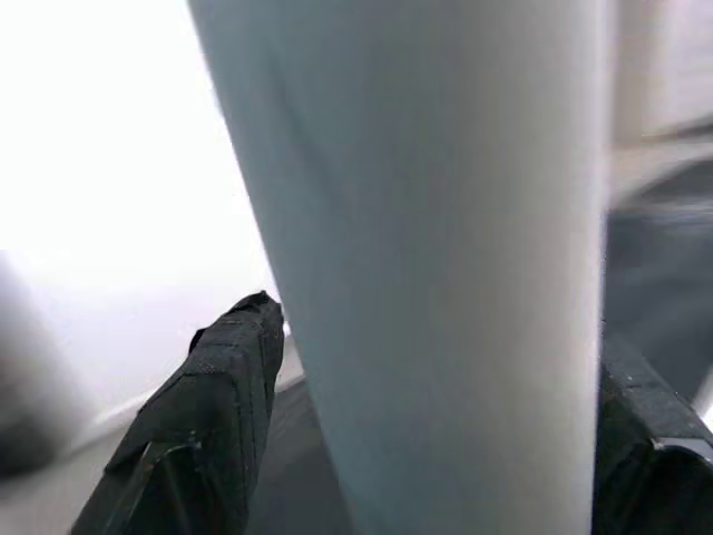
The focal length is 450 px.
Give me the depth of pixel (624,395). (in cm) 6.4cm
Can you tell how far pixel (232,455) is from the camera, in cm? 6.6cm
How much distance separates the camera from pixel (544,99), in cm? 6.1cm
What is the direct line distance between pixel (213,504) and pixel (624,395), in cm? 6.1cm
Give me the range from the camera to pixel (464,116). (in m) 0.058m
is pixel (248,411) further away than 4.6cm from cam Yes
